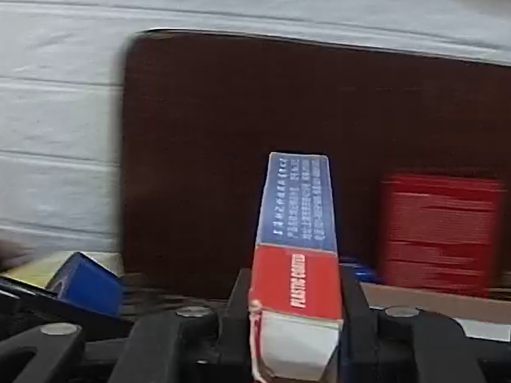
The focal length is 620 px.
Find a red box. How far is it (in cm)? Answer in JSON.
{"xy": [439, 224], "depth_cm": 52.4}
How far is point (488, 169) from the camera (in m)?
0.564
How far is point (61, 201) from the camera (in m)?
0.589
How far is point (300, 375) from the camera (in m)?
0.098
